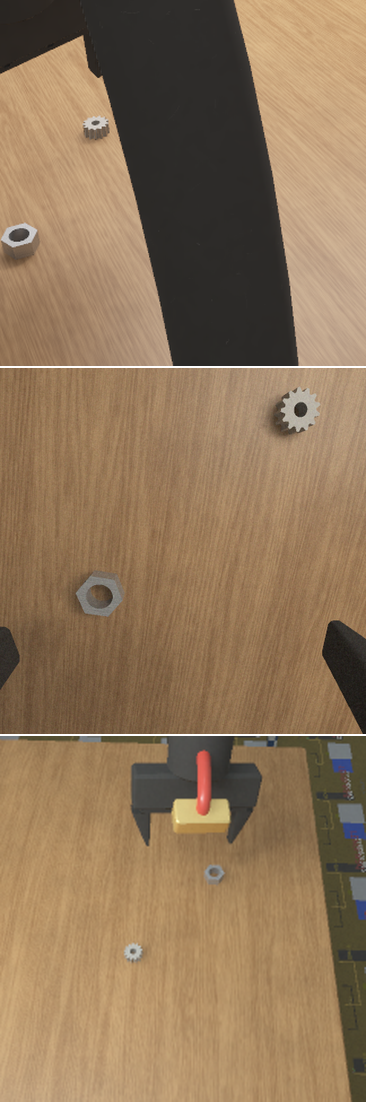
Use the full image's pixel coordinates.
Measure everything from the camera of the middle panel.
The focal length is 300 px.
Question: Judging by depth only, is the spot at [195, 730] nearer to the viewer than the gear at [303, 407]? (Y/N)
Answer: N

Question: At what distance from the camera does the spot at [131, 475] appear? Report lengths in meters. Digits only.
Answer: 0.194

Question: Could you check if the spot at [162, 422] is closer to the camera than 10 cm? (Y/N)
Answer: N

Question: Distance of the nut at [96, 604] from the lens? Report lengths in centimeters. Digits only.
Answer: 20.3

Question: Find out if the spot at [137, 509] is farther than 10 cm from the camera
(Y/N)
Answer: Y

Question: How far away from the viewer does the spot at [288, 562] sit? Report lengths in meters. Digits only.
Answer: 0.216

